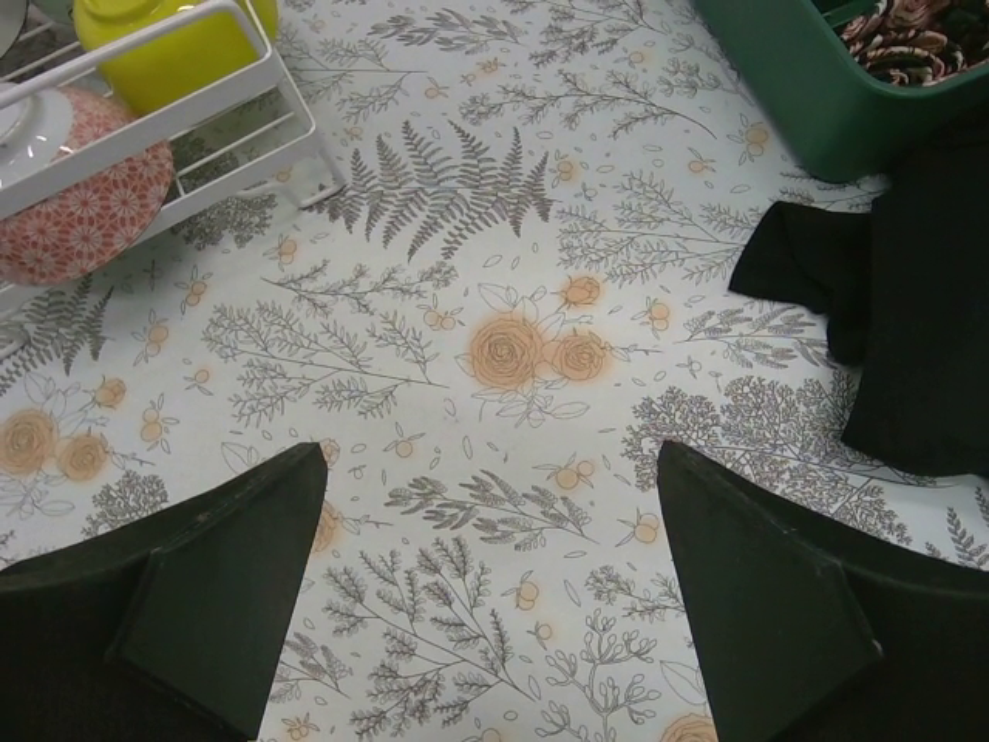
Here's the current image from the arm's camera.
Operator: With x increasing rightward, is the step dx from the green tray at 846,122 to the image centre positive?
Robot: No.
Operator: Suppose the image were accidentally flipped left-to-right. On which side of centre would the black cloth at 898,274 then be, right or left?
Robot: Left.
